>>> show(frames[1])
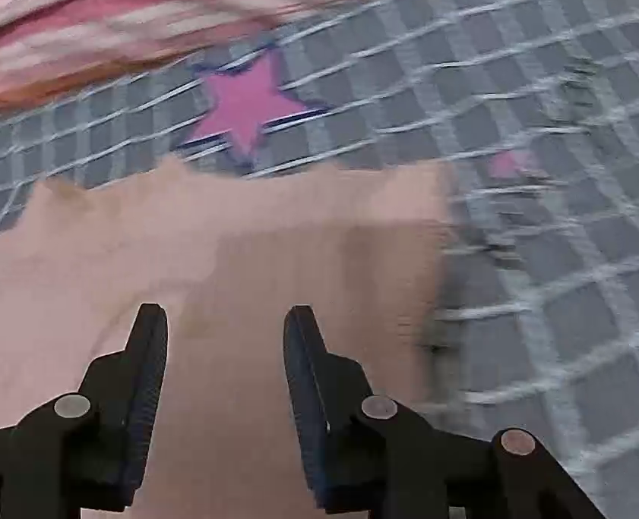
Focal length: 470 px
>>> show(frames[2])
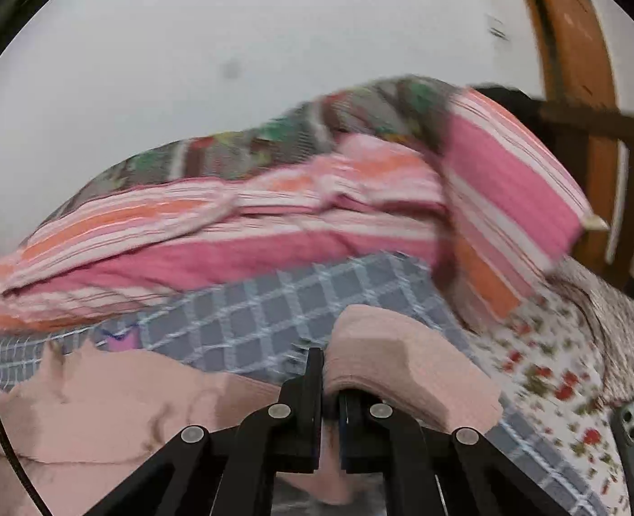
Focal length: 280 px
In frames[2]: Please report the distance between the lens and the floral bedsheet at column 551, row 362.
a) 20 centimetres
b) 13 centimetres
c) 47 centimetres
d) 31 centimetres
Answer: a
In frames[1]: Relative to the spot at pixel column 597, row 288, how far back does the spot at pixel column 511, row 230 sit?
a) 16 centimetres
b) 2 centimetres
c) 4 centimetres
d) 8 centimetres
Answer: c
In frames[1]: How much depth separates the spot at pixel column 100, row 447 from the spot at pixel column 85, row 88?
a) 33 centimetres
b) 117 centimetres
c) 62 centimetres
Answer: a
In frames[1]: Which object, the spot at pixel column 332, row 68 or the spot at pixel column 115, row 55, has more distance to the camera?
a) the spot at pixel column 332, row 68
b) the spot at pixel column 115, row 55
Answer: b
